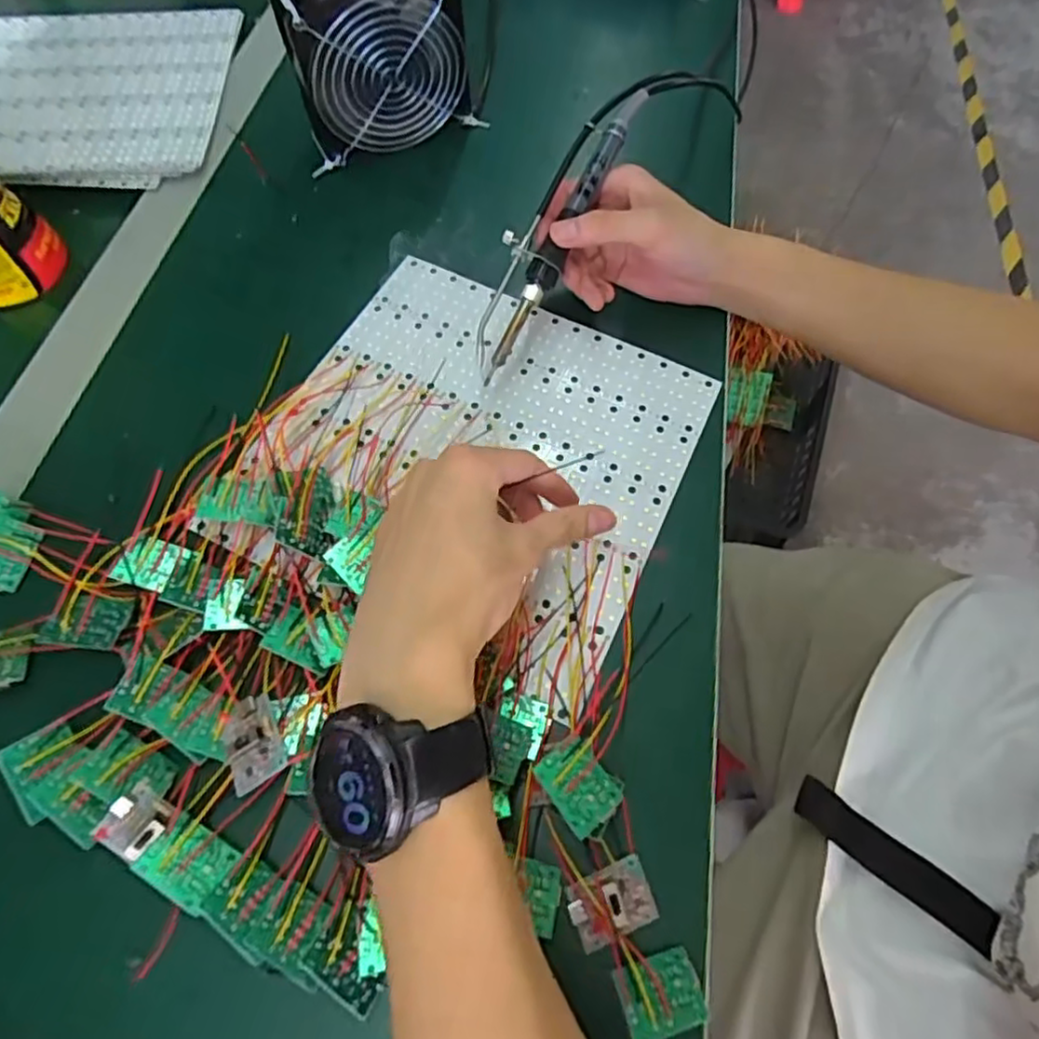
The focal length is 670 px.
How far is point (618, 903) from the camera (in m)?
0.291
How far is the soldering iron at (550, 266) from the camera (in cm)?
42.0
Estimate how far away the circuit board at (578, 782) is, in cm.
30.1
